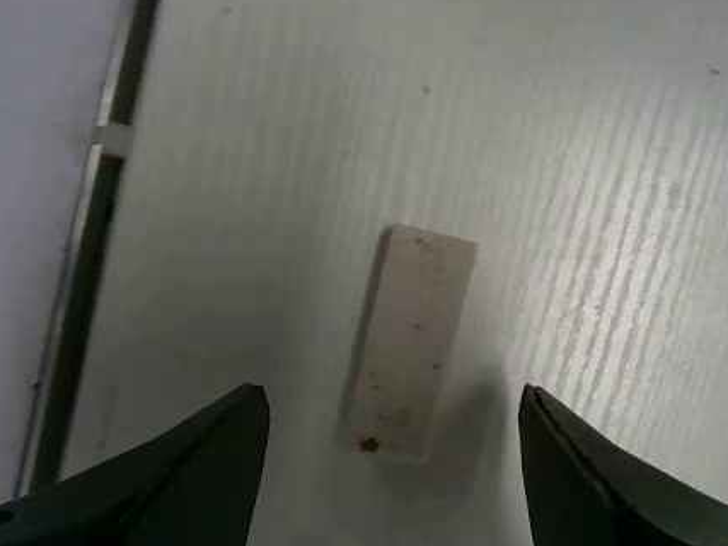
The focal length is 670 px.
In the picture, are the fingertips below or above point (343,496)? Above
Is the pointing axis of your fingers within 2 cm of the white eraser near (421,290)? Yes
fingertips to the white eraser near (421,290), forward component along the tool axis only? 1.1 in
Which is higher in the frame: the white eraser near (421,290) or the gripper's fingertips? The white eraser near (421,290)
